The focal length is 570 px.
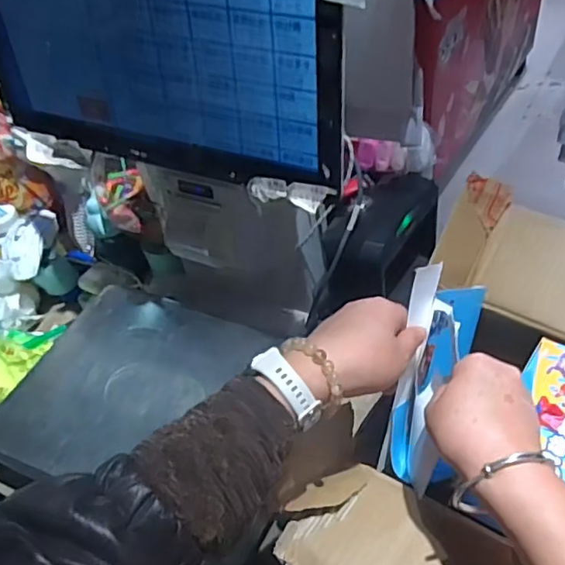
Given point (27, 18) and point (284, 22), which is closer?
point (284, 22)

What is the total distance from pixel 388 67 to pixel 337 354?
0.34 m

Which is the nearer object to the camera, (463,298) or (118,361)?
(463,298)

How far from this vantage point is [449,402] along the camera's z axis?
0.37 metres

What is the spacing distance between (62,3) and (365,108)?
0.28 metres

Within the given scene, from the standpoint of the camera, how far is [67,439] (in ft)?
2.12

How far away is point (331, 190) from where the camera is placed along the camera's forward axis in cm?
50.6

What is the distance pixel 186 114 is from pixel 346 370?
29.7cm

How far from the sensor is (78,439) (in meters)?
0.65

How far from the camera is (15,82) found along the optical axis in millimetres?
636

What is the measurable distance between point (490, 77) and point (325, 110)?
2.22 m

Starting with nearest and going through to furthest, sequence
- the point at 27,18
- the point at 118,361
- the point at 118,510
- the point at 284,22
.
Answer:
the point at 118,510, the point at 284,22, the point at 27,18, the point at 118,361

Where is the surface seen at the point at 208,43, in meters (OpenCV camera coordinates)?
(-0.054, -0.181, 0.504)

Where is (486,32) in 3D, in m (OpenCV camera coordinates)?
(0.761, -0.883, 2.221)

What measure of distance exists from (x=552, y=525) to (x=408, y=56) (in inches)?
17.65

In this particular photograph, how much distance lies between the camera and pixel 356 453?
0.49 metres

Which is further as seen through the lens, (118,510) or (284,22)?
(284,22)

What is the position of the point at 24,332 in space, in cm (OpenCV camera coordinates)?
(-36.0, 8.1, 86.3)

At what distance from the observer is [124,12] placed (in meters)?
0.54

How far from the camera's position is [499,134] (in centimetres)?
272.5

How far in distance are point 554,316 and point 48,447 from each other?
1.819 feet

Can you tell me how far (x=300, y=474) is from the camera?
1.436 ft

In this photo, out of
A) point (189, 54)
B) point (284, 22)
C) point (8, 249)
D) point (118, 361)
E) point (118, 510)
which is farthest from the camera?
point (8, 249)
